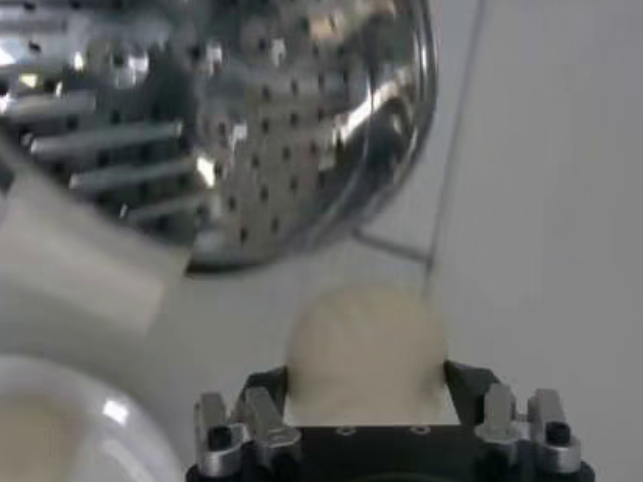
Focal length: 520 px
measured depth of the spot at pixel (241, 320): 0.489m
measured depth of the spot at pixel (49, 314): 0.412m
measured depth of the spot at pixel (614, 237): 0.435m
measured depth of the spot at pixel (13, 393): 0.376m
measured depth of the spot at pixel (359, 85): 0.388m
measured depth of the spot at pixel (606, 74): 0.516m
